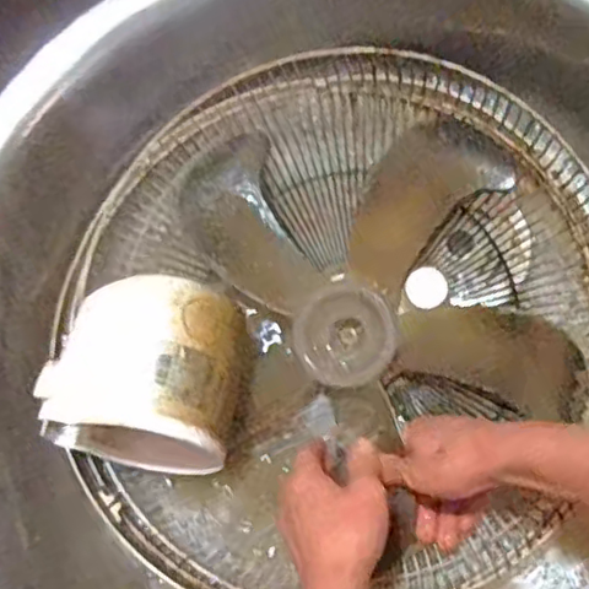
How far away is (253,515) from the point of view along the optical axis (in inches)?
24.74

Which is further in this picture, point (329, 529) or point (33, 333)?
point (33, 333)

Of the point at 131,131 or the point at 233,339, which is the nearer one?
the point at 233,339

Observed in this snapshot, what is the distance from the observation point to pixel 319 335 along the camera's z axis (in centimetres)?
62.6

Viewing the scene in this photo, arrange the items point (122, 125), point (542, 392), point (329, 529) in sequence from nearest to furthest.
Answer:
1. point (329, 529)
2. point (542, 392)
3. point (122, 125)

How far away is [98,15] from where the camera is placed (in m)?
0.604

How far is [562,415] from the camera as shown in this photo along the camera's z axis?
1.873 feet

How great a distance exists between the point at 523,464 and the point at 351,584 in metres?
0.132

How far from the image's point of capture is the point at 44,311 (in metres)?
0.635

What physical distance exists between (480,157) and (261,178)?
0.187 metres

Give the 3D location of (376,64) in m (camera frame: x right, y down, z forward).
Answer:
(0.068, -0.186, 0.639)

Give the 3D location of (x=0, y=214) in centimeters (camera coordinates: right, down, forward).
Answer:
(-20.9, -5.6, 58.9)

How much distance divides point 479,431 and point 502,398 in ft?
0.321

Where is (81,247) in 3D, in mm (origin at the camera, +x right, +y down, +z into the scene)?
(-172, -37, 659)

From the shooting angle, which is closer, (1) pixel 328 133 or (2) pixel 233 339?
(2) pixel 233 339

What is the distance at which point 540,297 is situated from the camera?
63.3cm

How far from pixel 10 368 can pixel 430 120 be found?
38.4cm

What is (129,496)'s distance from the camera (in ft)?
2.057

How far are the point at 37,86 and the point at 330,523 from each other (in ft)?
1.212

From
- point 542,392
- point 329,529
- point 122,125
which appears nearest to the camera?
point 329,529

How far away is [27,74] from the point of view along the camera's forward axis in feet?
1.935

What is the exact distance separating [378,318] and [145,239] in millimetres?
217

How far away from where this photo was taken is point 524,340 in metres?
0.578
